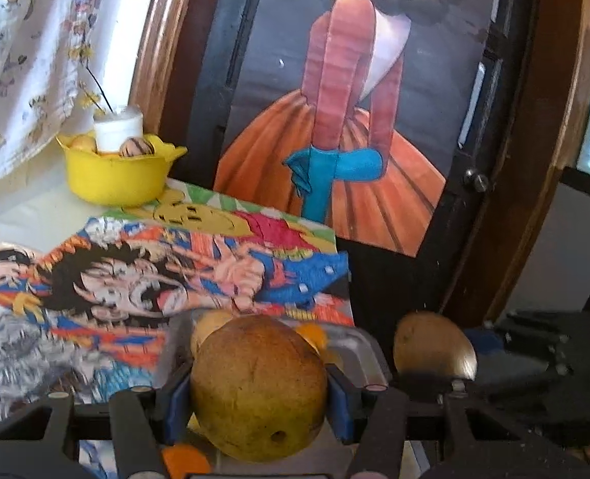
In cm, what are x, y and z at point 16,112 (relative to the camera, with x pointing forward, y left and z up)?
(39.1, 36.8, 18.7)

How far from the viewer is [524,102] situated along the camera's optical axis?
838 millimetres

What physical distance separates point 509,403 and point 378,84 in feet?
2.85

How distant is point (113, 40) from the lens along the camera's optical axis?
24.20 inches

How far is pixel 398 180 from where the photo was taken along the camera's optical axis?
3.182 ft

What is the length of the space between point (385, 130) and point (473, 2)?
1.553ft

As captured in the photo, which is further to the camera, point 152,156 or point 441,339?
point 152,156

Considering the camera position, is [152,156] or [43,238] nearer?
[43,238]

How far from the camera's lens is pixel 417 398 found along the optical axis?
0.19m

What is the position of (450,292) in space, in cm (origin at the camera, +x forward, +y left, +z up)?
(104.6, -46.3, -14.7)

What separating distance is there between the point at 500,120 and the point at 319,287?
82.4 centimetres

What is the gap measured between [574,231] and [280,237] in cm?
58.3

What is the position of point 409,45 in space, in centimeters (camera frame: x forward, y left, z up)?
(84.4, -29.7, 49.6)

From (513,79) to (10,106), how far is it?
1.15 meters

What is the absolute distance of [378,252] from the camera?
1041 mm

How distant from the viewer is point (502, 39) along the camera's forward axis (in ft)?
2.75

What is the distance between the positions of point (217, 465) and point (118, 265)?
27.9 cm

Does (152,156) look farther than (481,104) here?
No

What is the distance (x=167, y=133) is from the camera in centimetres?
75.3

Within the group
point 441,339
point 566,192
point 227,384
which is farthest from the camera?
point 566,192

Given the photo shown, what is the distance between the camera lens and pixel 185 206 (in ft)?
2.12

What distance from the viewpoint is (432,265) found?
3.482 feet

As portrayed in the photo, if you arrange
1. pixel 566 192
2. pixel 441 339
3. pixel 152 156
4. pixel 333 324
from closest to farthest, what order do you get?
pixel 441 339 < pixel 333 324 < pixel 152 156 < pixel 566 192
